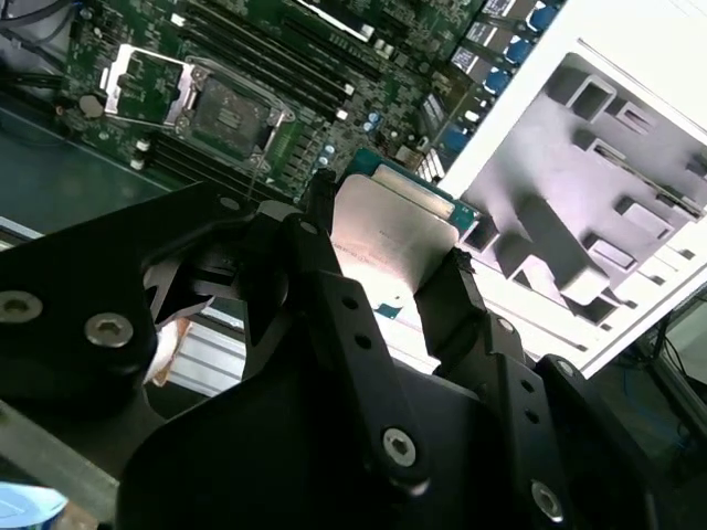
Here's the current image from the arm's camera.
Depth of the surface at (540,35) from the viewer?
~22.4 centimetres
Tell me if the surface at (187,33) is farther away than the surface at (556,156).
no
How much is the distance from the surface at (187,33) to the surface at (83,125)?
~13.8 centimetres
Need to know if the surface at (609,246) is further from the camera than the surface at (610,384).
no
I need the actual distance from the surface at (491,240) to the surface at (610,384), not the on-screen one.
~164.2 centimetres
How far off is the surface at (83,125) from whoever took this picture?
~40.4 centimetres
